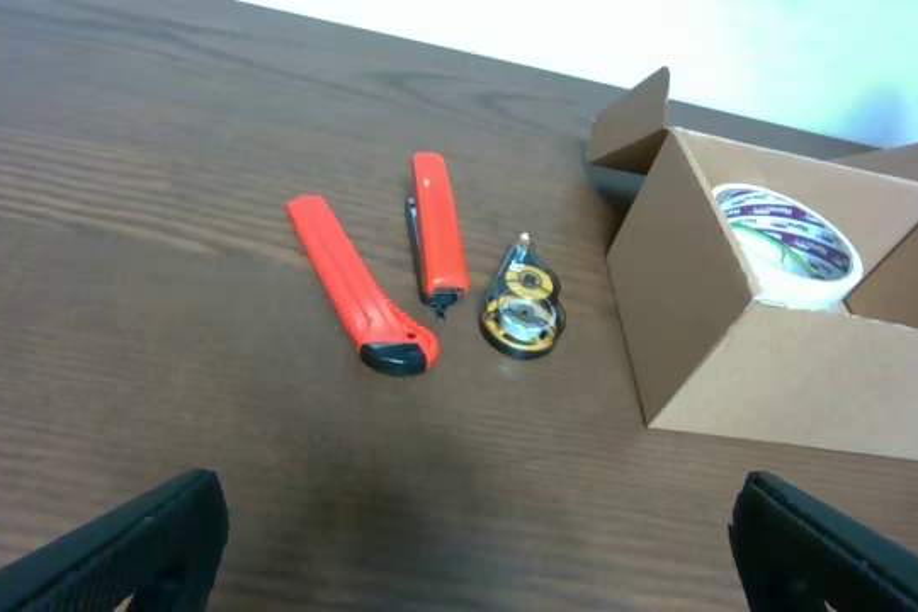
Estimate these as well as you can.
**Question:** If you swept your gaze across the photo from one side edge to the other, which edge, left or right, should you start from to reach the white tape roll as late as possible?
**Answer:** left

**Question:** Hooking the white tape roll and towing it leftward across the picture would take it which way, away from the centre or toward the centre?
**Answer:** toward the centre

